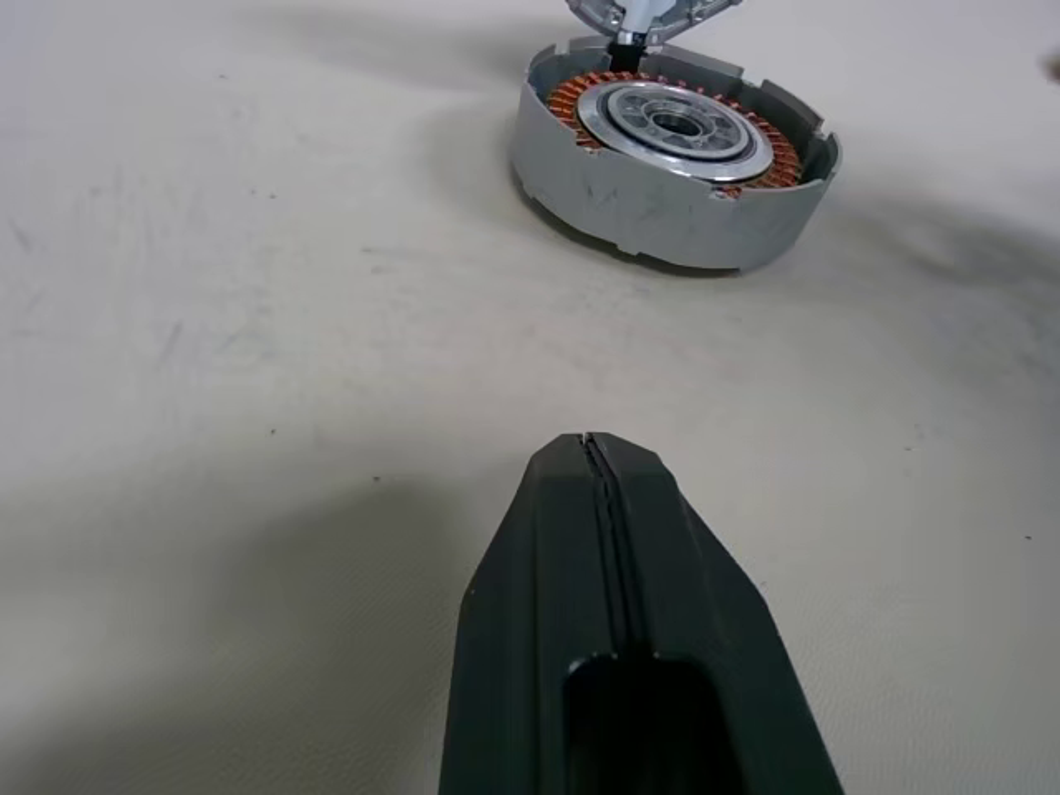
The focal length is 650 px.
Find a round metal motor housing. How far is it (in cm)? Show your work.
Pixel: (683, 216)
Endpoints: (521, 108), (816, 202)
Size in the image = √((816 - 521)² + (202 - 108)²) = 310 px
True size ≈ 8.5 cm
Depth = focal length × true size / size in the image = 650 × 8.5 / 310 = 17.8 cm
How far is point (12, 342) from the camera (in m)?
0.128
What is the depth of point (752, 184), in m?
0.180
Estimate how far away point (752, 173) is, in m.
0.182
